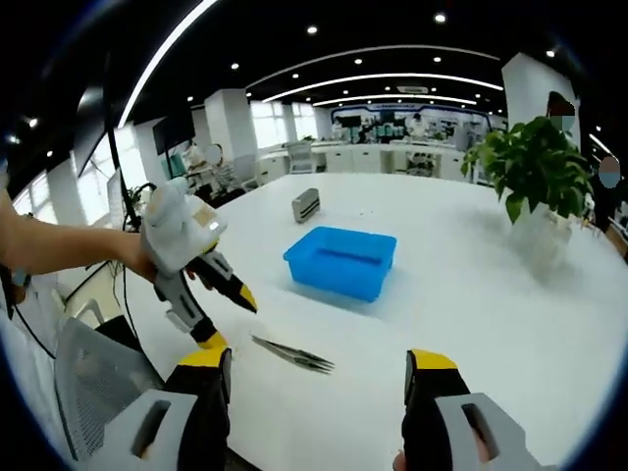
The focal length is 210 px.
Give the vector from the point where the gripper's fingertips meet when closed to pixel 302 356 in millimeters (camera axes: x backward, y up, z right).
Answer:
(-108, -68, -21)

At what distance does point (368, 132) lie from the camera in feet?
15.339

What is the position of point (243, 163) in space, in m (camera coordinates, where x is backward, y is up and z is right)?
(-2.130, 1.011, -0.832)

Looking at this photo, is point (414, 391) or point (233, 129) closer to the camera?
point (414, 391)

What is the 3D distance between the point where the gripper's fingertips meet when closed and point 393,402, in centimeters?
13.0

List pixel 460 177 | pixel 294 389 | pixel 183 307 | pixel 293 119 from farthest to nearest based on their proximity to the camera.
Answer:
pixel 293 119 → pixel 460 177 → pixel 294 389 → pixel 183 307

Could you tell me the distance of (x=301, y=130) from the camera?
17.592 ft

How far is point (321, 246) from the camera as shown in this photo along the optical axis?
43.0 centimetres

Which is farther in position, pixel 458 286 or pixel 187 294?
pixel 458 286

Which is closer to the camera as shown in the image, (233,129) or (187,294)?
(187,294)

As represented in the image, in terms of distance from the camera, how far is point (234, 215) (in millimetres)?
730

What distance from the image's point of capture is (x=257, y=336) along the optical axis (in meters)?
0.268

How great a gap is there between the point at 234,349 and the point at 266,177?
3.591 metres

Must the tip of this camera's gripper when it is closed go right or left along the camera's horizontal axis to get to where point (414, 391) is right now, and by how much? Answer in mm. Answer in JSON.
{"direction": "right", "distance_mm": 58}

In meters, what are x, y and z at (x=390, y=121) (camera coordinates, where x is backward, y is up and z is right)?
(-4.320, 3.342, 1.890)

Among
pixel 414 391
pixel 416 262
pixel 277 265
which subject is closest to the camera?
pixel 414 391

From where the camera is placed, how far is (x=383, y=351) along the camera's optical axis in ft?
0.732

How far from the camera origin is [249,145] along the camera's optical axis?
382.8cm

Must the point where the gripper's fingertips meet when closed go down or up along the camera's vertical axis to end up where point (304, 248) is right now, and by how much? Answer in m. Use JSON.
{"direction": "up", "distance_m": 0.067}

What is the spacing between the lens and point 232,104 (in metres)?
3.032

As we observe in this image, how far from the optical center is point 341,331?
0.855 ft

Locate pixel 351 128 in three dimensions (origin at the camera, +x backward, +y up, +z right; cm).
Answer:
(-474.5, 326.8, 93.8)

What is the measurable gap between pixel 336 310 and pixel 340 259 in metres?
0.125

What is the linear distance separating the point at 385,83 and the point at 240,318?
19.741ft

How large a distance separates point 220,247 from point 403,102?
20.646 ft

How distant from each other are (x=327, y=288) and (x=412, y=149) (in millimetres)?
2702

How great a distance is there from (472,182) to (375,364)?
2632mm
